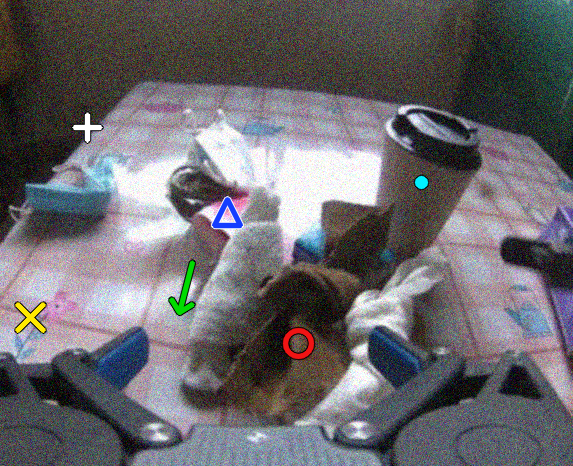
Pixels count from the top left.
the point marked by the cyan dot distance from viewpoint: 24.9 centimeters
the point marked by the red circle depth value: 17.3 centimeters
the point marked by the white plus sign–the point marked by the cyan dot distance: 125.4 centimeters
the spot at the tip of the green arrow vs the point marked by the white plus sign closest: the spot at the tip of the green arrow
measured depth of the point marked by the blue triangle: 26.4 centimeters
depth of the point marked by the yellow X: 20.2 centimeters
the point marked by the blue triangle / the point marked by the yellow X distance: 18.0 centimeters
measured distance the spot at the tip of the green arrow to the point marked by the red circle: 10.6 centimeters
